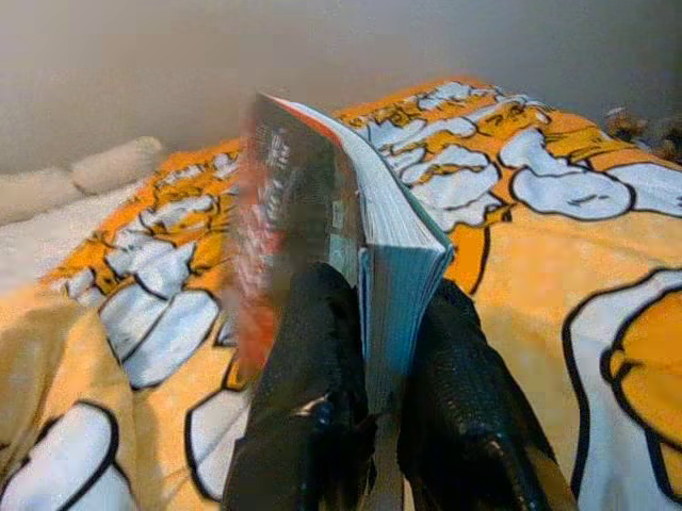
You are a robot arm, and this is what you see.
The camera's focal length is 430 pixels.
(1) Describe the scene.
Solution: Two black gripper fingers hold a thick paperback with a dark and red cover above an orange fabric printed with white, black-outlined cartoon shapes. A pale, cushion-like item lies at the left, and a plain greyish wall is behind. Part of the book's cover is blurred.
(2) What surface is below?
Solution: Orange and white patterned fabric, like bedding
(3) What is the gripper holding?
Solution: It is holding a thick paperback book between its two black fingers.
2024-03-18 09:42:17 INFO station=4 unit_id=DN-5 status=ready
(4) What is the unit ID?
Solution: The unit ID is DN-5.
(5) Say which is nearer to the lens: the spot at pixel (438, 326) or the book seen at (321, 223).
Solution: The spot at pixel (438, 326).
